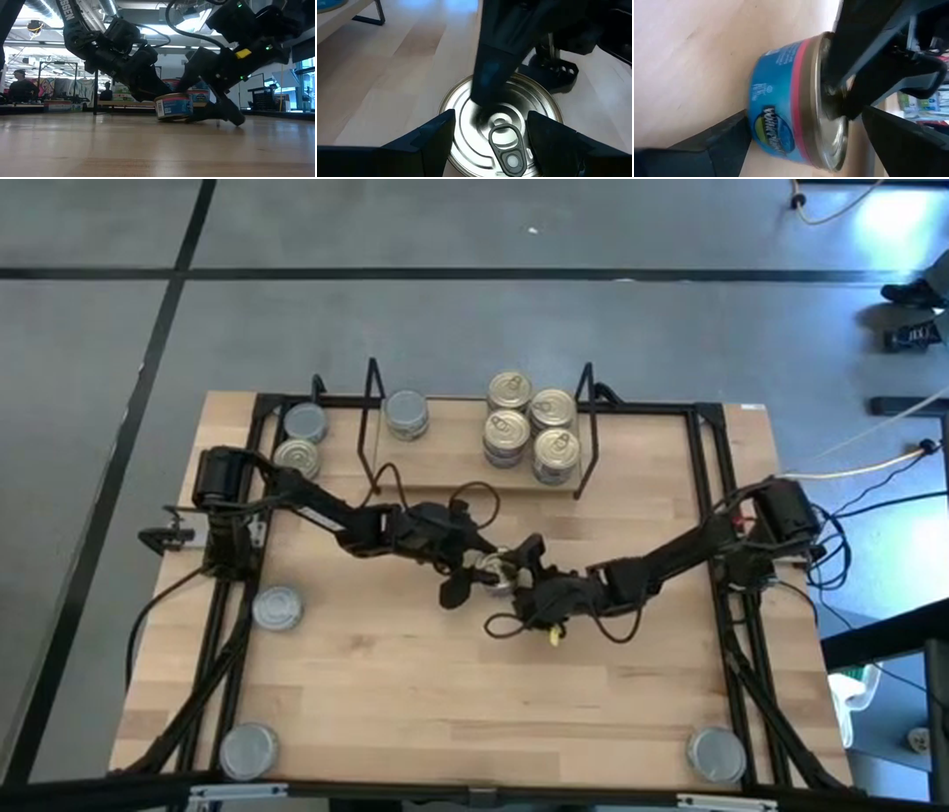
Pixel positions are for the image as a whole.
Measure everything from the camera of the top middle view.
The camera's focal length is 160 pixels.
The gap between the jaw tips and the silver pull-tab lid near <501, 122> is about 0.9 cm.
